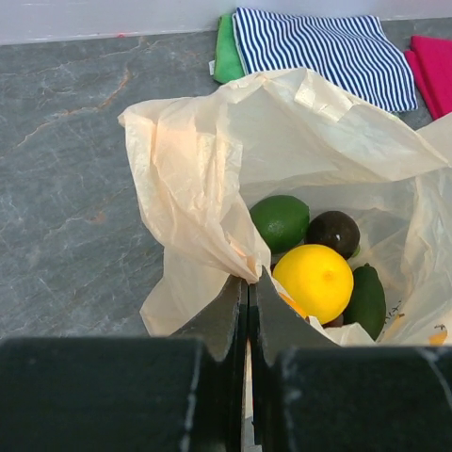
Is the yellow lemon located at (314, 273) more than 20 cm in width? no
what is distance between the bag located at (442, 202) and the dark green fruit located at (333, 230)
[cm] 12.7 cm
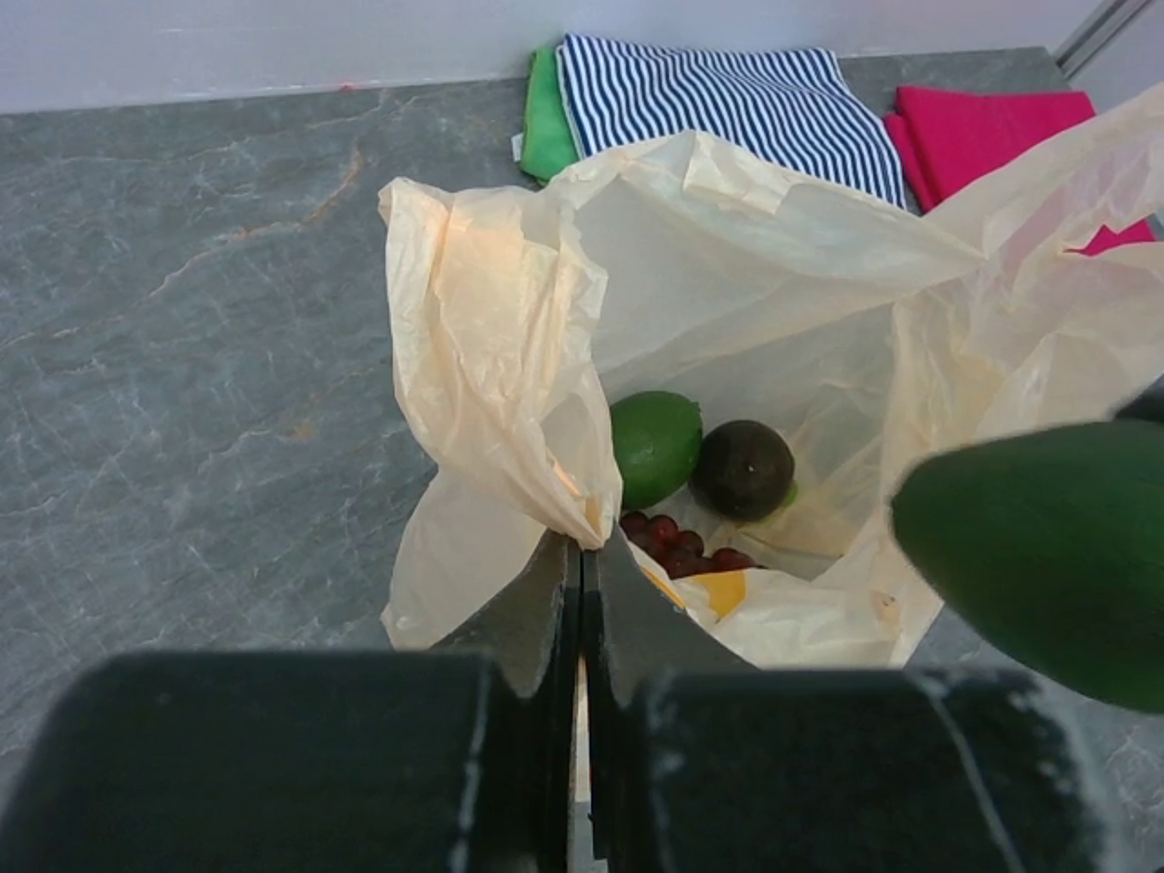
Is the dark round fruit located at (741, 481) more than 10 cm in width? no
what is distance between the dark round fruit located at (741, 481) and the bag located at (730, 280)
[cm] 17.8 cm
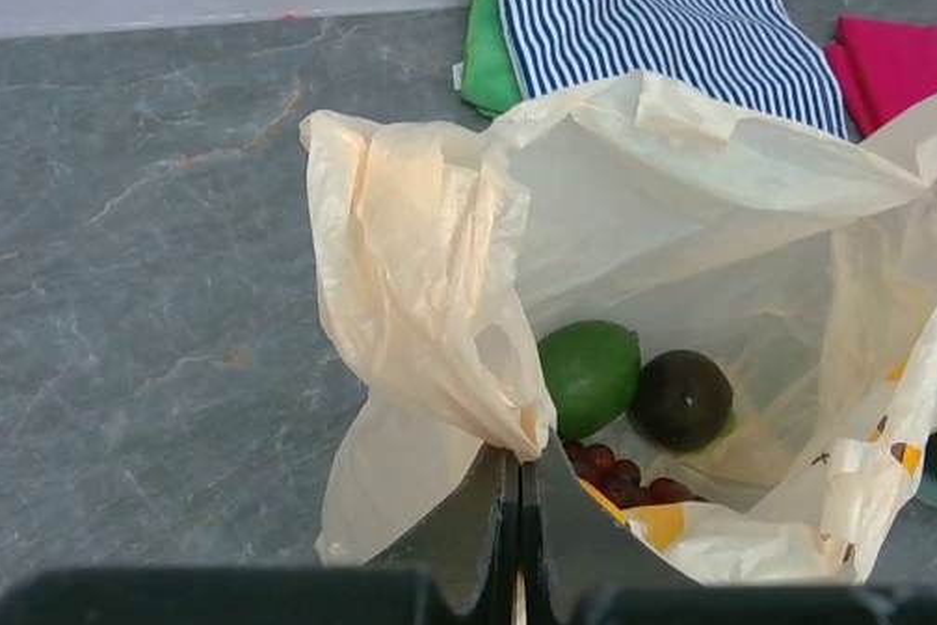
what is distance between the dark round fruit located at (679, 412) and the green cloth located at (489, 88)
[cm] 28.5 cm
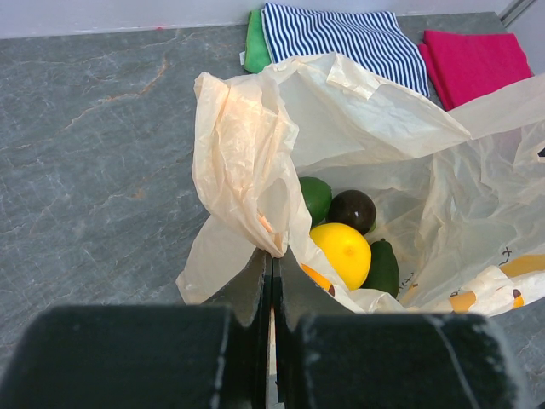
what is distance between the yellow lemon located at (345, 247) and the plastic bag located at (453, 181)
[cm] 11.5 cm
